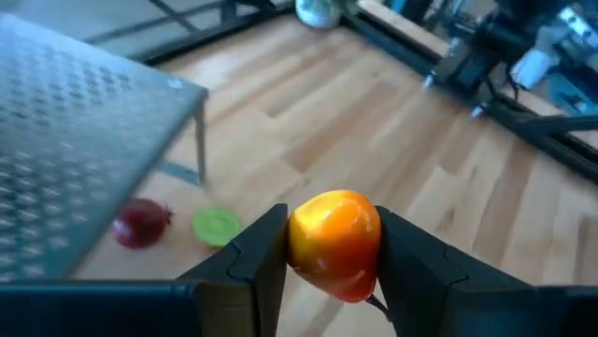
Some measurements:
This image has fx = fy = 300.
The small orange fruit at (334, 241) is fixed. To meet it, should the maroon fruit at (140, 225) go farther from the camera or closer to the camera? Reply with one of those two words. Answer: Closer.
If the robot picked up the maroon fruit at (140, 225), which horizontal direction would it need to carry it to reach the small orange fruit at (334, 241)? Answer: Right.
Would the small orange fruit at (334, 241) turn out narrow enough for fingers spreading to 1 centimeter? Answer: No.
